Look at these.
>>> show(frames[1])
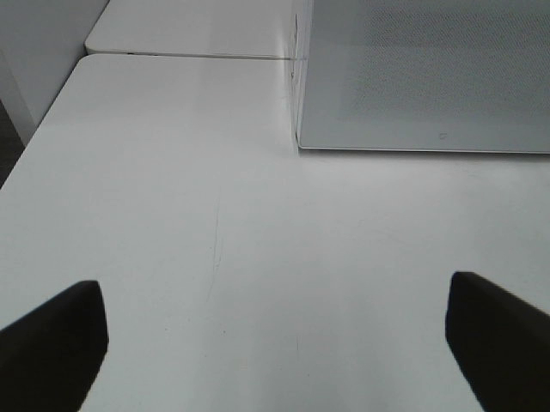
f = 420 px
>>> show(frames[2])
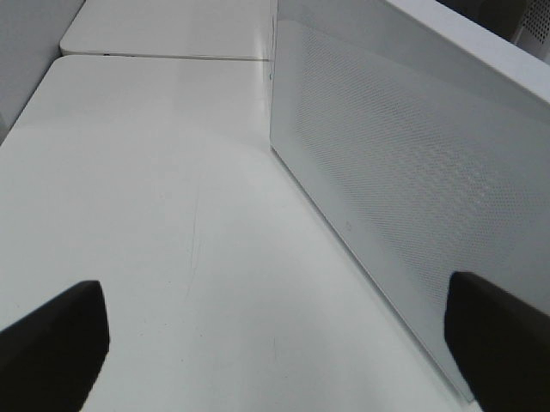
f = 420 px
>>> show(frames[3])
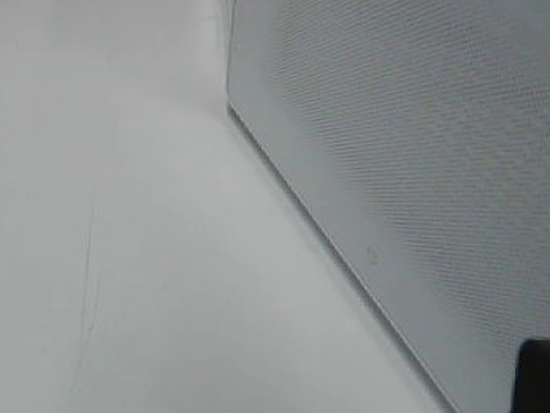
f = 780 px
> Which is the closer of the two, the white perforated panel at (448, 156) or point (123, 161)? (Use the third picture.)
the white perforated panel at (448, 156)
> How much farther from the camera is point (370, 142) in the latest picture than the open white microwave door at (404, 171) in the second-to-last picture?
8.0 centimeters
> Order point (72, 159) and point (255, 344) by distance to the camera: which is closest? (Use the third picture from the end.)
point (255, 344)
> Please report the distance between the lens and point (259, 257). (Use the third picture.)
~46.3 centimeters
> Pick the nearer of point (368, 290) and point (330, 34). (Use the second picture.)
point (330, 34)
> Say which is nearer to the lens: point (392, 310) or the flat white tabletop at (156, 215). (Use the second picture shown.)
point (392, 310)
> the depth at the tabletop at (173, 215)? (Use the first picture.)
~46.7 centimeters
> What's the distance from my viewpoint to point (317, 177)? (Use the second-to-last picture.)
~45.5 centimeters
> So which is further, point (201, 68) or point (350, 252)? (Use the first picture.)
point (201, 68)
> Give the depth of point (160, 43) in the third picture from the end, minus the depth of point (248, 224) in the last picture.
23.6 centimeters
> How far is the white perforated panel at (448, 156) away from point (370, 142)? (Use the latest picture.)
~5.8 centimeters
